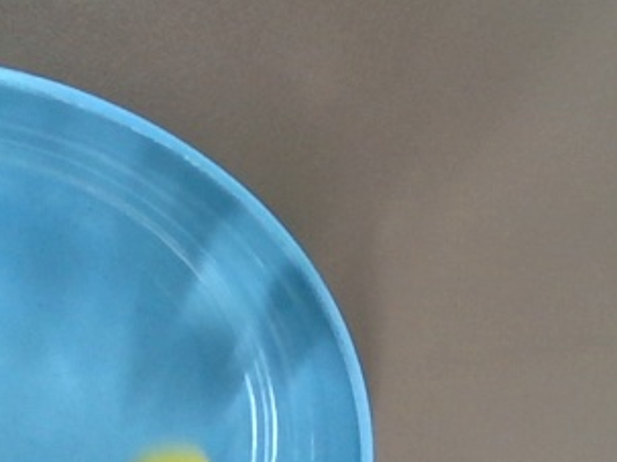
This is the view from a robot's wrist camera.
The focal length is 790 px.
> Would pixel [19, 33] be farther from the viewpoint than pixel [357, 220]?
nope
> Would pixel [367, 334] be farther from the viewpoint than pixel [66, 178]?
yep
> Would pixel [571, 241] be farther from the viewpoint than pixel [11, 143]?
yep
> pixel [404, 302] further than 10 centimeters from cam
yep
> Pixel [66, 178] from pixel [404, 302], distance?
9.2 centimeters
